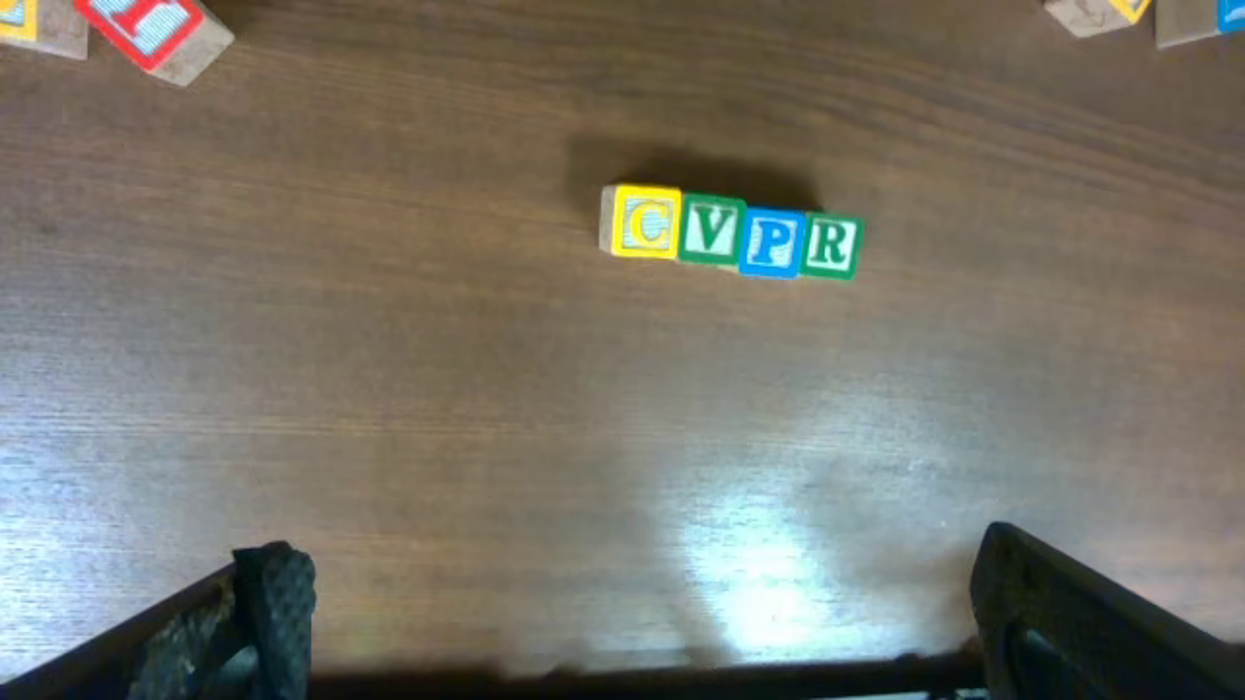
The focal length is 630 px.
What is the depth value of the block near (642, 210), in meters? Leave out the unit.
0.274

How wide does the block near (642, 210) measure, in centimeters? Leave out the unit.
3.4

